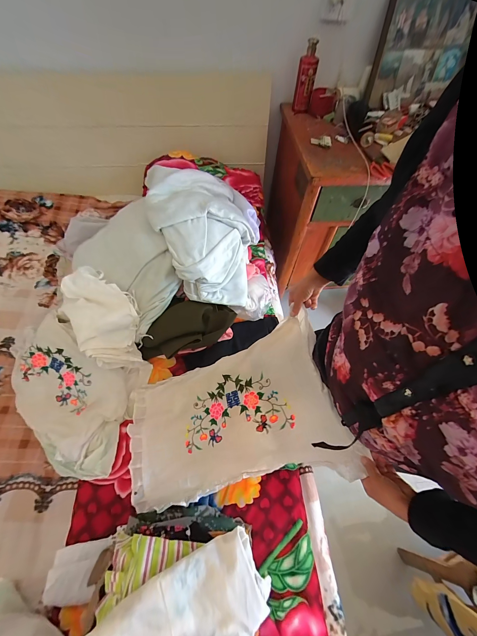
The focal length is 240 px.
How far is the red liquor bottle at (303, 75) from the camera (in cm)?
95.8
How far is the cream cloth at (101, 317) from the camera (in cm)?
78.5
